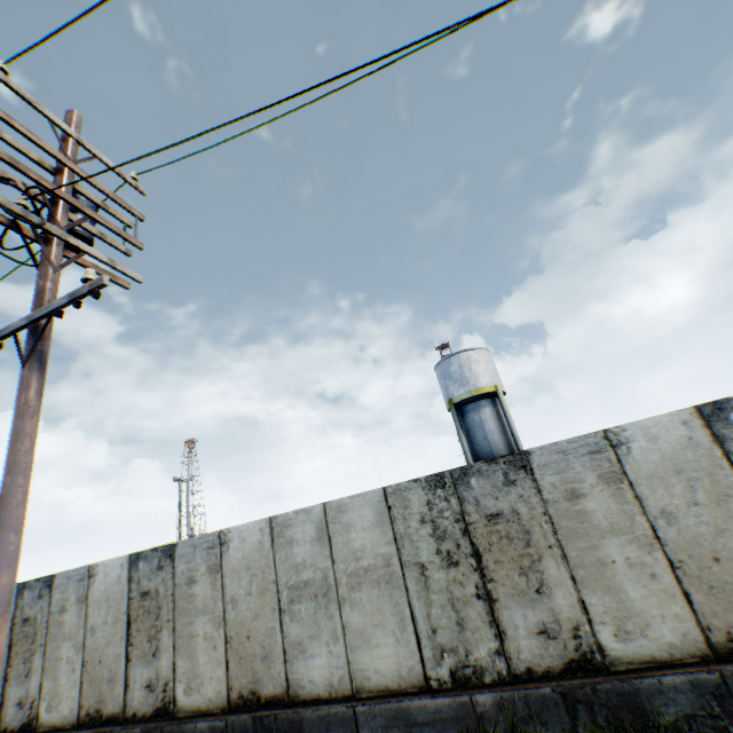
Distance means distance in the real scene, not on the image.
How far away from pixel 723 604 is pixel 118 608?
10.5m

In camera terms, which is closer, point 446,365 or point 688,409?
point 688,409

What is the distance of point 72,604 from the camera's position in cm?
830

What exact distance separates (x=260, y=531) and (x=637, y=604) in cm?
614

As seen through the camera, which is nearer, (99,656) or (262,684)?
(262,684)

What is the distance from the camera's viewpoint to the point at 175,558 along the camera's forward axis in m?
7.69

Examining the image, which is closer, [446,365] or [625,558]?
[625,558]

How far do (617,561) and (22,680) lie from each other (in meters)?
12.3

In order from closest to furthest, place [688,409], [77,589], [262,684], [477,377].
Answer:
[688,409], [262,684], [77,589], [477,377]

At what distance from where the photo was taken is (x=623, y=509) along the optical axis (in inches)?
207

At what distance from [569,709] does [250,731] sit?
5.03 metres

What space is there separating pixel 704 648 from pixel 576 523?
183cm

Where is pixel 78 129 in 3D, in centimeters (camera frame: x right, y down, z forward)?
(-442, -363, 562)

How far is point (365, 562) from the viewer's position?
6297 millimetres

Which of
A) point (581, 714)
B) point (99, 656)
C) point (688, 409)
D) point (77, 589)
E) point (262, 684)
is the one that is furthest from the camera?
point (77, 589)

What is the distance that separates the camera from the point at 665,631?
4715mm

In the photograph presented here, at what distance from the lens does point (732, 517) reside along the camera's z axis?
190 inches

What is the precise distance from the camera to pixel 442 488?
6.22 m

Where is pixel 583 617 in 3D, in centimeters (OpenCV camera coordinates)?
(299, 346, 505)

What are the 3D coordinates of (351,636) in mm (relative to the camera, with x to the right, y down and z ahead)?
(-254, 4436, 6027)

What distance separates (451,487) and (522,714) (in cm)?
300

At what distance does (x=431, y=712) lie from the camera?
17.4 feet

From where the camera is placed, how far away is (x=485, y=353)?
25.1m
